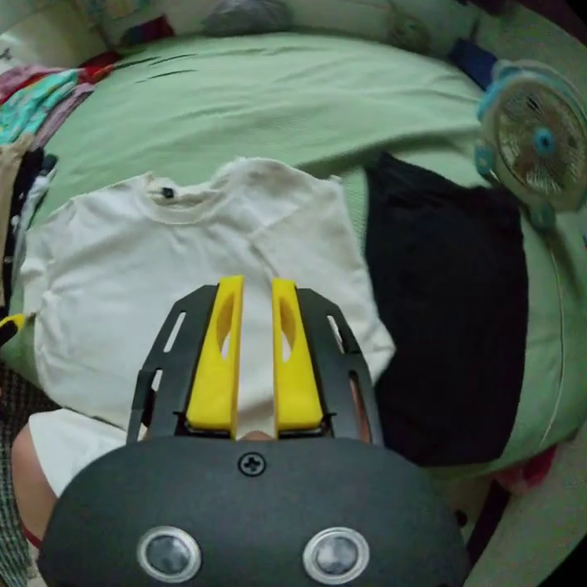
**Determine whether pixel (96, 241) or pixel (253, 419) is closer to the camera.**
Pixel (253, 419).

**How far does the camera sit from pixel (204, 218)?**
11.8 inches.

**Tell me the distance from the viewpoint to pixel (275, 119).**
15.4 inches.

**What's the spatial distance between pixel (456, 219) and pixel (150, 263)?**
18.3 inches.

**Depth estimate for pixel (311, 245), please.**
11.4 inches.

